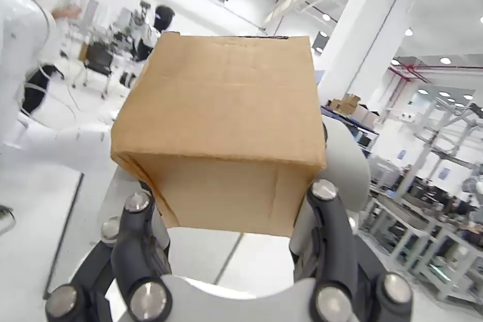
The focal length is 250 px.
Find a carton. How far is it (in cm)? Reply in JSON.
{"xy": [220, 116], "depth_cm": 9.3}
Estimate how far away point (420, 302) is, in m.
2.730
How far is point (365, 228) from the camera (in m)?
4.252
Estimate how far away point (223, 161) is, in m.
0.086
